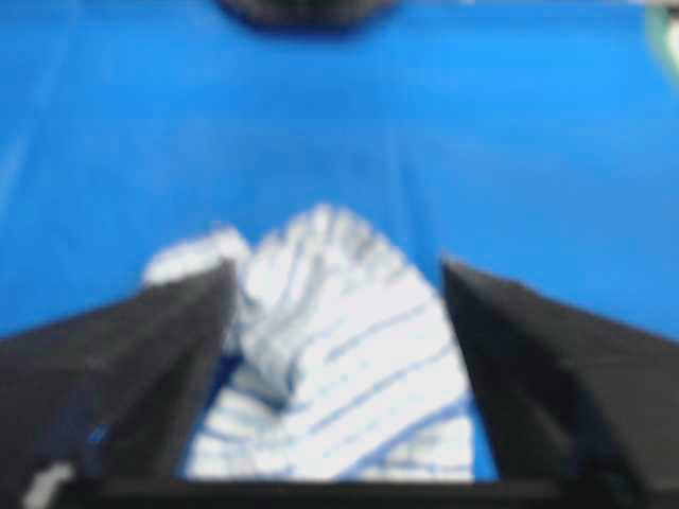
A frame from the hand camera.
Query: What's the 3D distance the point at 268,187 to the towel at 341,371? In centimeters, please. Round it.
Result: 17
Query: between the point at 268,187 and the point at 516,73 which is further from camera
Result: point at 516,73
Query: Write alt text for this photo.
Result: A blurry view between two black gripper fingers of a crumpled white and blue striped cloth on a bright blue surface.
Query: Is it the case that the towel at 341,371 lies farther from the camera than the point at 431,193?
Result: No
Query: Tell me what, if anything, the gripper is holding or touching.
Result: The gripper doesn't appear to be holding anything, though its open black fingers are on either side of a crumpled striped cloth.
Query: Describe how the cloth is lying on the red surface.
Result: The surface is actually blue, not red, and the cloth is lying on it in a crumpled heap.
